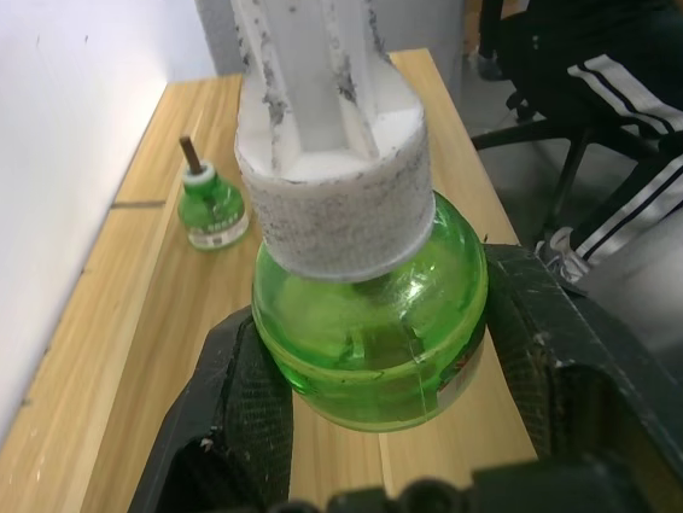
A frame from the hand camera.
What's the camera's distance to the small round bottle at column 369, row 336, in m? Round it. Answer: The small round bottle at column 369, row 336 sits 0.08 meters from the camera.
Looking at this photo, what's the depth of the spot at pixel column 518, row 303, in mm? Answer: Relative to the camera, the spot at pixel column 518, row 303 sits at a depth of 74 millimeters.
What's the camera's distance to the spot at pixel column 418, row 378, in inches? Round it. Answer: The spot at pixel column 418, row 378 lies at roughly 3 inches from the camera.
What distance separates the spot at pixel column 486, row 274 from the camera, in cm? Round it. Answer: The depth of the spot at pixel column 486, row 274 is 8 centimeters.
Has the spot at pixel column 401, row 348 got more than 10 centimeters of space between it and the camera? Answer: no
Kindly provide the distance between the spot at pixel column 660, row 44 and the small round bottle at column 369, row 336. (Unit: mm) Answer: The real-world distance between the spot at pixel column 660, row 44 and the small round bottle at column 369, row 336 is approximately 996 millimeters.
